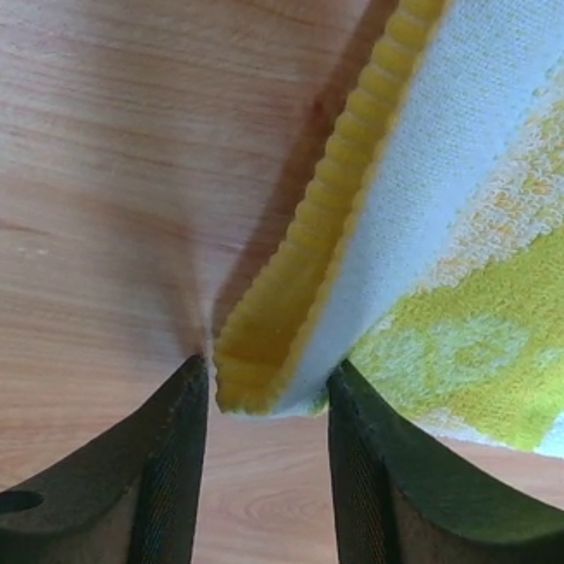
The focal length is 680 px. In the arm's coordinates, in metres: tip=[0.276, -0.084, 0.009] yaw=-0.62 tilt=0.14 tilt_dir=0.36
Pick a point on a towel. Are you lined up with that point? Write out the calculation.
Towel: at (547, 235)
Where the gripper would land: (265, 375)
Error right in the picture ≈ 0.053 m
Error up in the picture ≈ 0.038 m
Picture right, in the arm's axes = (cos(yaw), sin(yaw)) = (cos(-0.62), sin(-0.62)) = (0.814, -0.581)
Picture up, in the arm's axes = (-sin(yaw), cos(yaw)) = (0.581, 0.814)
Move = error right × picture right + error up × picture up = 0.053 × (0.814, -0.581) + 0.038 × (0.581, 0.814) = (0.065, 0.000) m
New position = tip + move = (0.276, -0.084) + (0.065, 0.000) = (0.341, -0.084) m
Distance to move = √(0.065² + 0.000²) = 0.065 m
Lined up (within 0.02 m)? 0.065 ≥ 0.02, so no
